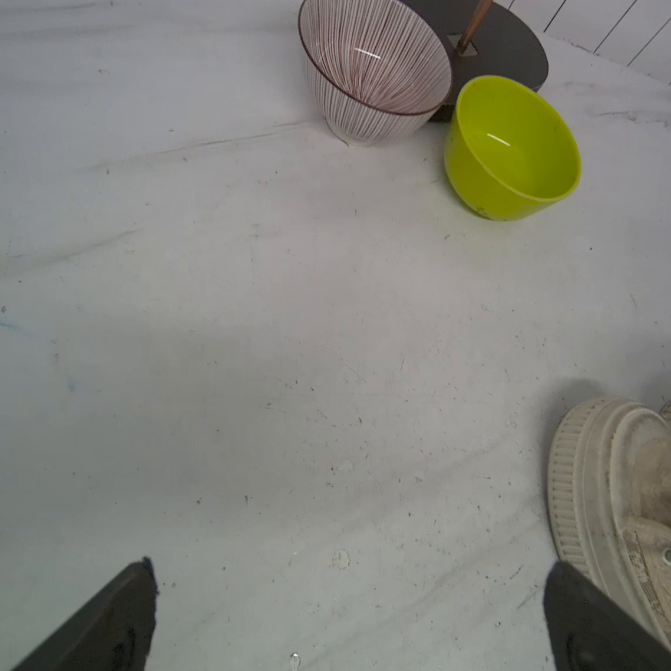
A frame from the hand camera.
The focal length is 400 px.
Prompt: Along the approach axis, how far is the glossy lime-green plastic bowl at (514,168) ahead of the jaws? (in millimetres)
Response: Roughly 319 mm

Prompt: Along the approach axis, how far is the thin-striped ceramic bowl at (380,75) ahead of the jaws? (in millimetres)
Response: Roughly 315 mm

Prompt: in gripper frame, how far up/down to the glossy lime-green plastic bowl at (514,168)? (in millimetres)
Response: Up by 67 mm

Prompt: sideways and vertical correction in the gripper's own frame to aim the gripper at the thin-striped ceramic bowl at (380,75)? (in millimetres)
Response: Right by 36 mm; up by 131 mm

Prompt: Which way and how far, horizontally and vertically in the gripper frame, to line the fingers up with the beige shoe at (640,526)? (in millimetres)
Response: Right by 173 mm; down by 96 mm

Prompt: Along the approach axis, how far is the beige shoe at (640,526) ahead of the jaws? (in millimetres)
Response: Roughly 98 mm

